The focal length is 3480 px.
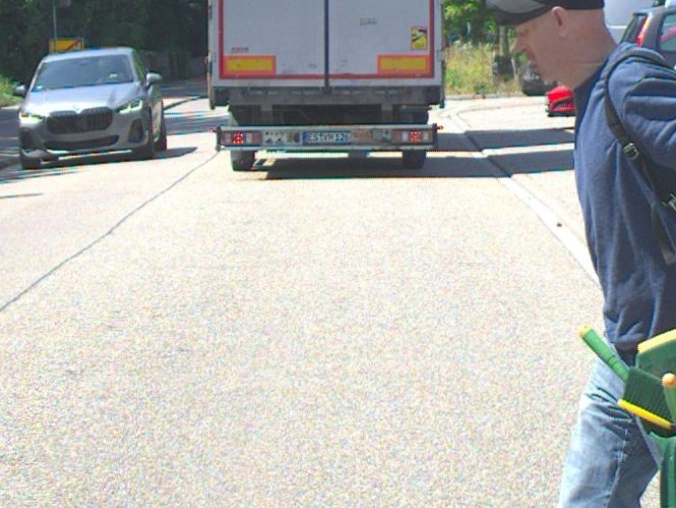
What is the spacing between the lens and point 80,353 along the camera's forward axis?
17.2 metres

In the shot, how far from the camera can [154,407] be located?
1469 centimetres

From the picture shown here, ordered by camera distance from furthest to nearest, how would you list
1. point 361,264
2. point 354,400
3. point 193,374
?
point 361,264, point 193,374, point 354,400

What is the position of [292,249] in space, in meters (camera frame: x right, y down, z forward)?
(-0.32, -0.03, 24.52)

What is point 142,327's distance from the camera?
60.3 feet

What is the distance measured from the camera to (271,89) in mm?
37418

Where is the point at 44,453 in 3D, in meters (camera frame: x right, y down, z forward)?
(-1.10, 0.74, 13.05)

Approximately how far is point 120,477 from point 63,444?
970 millimetres

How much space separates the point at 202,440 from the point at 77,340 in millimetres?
4264

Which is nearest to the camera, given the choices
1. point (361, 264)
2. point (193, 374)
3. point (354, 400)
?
point (354, 400)

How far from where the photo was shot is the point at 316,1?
37198 millimetres

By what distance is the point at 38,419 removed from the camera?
14.3 metres

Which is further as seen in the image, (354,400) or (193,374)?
(193,374)

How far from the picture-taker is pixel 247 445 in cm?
1338

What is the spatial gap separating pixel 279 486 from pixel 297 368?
4.14m

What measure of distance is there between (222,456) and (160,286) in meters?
8.23

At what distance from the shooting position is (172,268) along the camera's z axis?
74.8 ft

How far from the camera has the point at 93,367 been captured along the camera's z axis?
54.1ft

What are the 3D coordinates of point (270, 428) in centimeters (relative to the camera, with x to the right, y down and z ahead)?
(-26, 68, 1384)

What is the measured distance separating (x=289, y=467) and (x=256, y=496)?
770 mm

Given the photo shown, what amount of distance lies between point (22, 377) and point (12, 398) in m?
0.89
